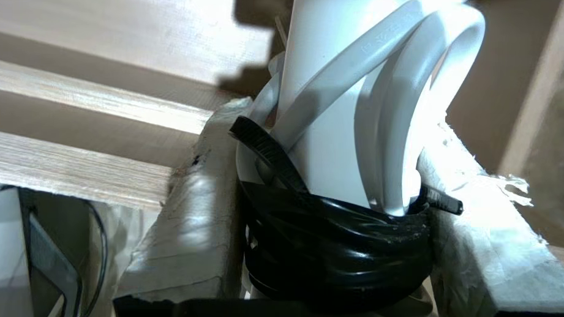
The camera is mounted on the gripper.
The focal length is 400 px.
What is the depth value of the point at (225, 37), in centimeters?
The depth is 36.1 centimeters.
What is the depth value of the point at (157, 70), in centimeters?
The depth is 36.5 centimeters.
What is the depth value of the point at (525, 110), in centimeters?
The depth is 29.3 centimeters.
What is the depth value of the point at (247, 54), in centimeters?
The depth is 36.8 centimeters.
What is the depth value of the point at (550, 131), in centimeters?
The depth is 41.2 centimeters.
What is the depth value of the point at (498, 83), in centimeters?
The depth is 32.8 centimeters.
